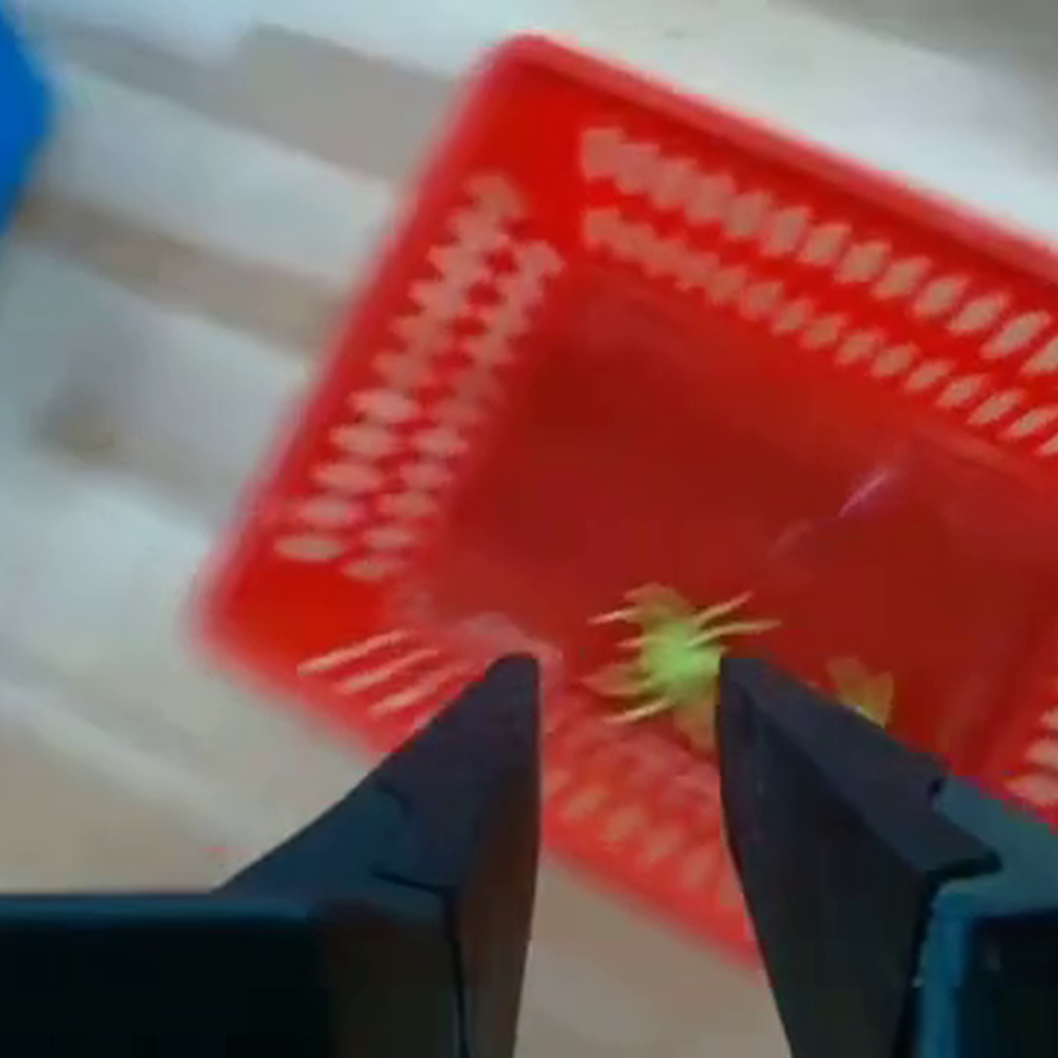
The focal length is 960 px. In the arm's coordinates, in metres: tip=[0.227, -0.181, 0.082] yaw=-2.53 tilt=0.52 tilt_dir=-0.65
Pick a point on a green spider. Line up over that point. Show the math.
Green spider: at (677, 653)
Where the gripper would land: (678, 681)
Gap right in the image ≈ 0.000 m
Gap up in the image ≈ 0.006 m
Image right, in the arm's axes = (cos(yaw), sin(yaw)) = (cos(-2.53), sin(-2.53)) = (-0.819, -0.574)
Image up, in the arm's axes = (-sin(yaw), cos(yaw)) = (0.574, -0.819)
Move = gap right · image right + gap up · image up = 0.000 · (-0.819, -0.574) + 0.006 · (0.574, -0.819) = (0.003, -0.005) m
New position = tip + move = (0.227, -0.181) + (0.003, -0.005) = (0.230, -0.186) m
Distance to move = √(0.003² + (-0.005)²) = 0.006 m
Lined up already (within 0.02 m)? 0.006 < 0.02, so yes
